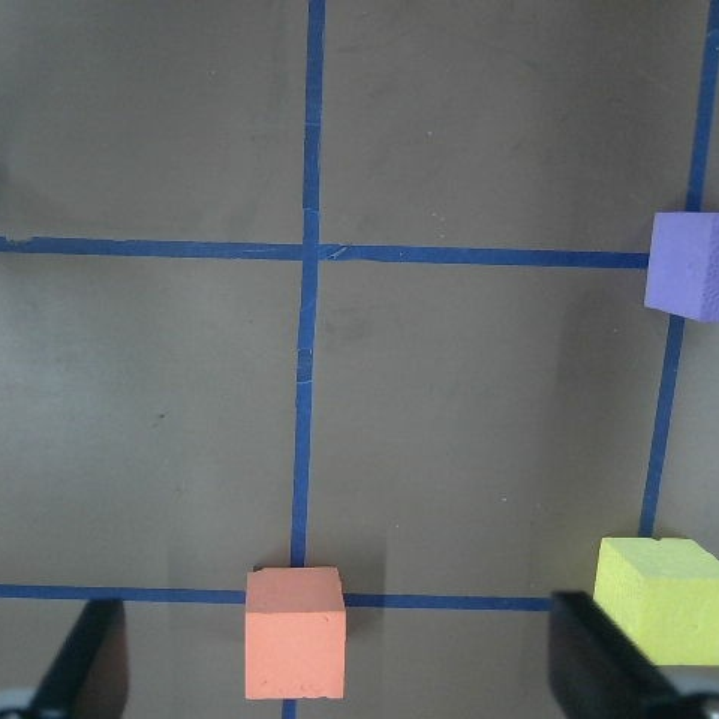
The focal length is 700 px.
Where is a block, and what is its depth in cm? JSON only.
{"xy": [294, 605], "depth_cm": 42.0}
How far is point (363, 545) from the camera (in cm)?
46.8
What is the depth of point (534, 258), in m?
0.43
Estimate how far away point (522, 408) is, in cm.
45.2
